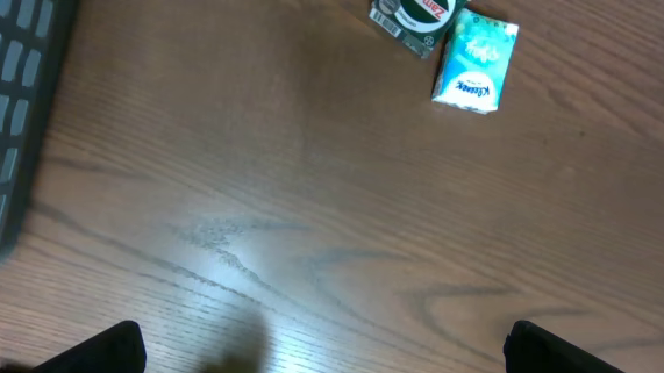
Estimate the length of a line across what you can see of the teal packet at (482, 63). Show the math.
Physical span ~ 5.2 cm
Edges: (446, 54), (506, 70)
Span in the image = sqrt((506 - 446)**2 + (70 - 54)**2) = 62 px
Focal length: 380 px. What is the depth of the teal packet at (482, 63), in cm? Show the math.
Distance = focal length * physical span / span in the image = 380 * 5.2 / 62 = 31.9 cm
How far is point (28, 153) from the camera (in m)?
0.298
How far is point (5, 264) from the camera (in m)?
0.327
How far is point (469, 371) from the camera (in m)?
0.382
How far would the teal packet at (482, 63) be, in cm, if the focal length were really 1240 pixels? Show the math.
Distance = focal length * physical span / span in the image = 1240 * 5.2 / 62 = 104.0 cm
